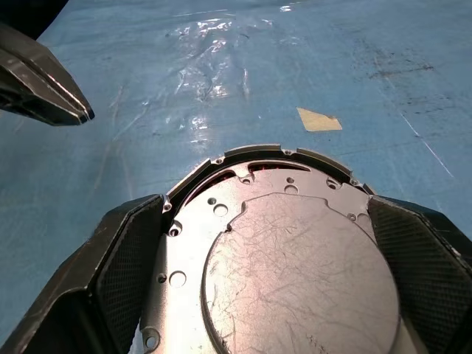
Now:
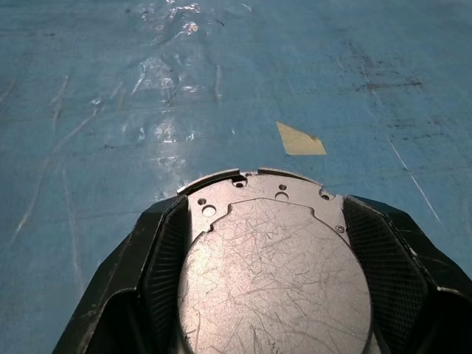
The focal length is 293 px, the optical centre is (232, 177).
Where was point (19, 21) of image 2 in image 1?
[83, 51]
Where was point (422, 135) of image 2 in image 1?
[434, 109]
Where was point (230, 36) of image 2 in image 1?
[254, 45]
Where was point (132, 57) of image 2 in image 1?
[172, 68]
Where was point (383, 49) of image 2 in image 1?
[395, 42]
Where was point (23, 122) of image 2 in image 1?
[89, 122]
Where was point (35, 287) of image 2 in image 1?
hidden
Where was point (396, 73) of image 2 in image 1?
[408, 61]
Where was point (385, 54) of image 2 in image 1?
[397, 47]
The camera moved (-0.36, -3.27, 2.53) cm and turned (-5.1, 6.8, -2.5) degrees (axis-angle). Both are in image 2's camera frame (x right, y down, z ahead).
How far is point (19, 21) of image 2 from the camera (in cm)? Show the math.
In image 1: (83, 51)
Lens distortion: small
With the camera's turn undone = (83, 51) rotated by (5.1, -6.8, 2.5) degrees = (35, 0)
Disparity in y = 0 - 21 = -21 px
Pixels from centre = 0 - 177 = -177 px
Depth = (focal length * move down - pixels from centre * move ahead) / disparity = (293 * (-3.27) - (-177) * 2.53) / (-21) = (-958.11 - (-447.81)) / (-21) = -510.3 / (-21) = 24.3 cm
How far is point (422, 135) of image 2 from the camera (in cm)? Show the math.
In image 1: (434, 109)
Lens distortion: small
With the camera's turn undone = (434, 109) rotated by (5.1, -6.8, 2.5) degrees = (393, 95)
Disparity in y = 95 - 135 = -40 px
Pixels from centre = 95 - 177 = -82 px
Depth = (focal length * move down - pixels from centre * move ahead) / disparity = (293 * (-3.27) - (-82) * 2.53) / (-40) = (-958.11 - (-207.46)) / (-40) = -750.65 / (-40) = 18.8 cm
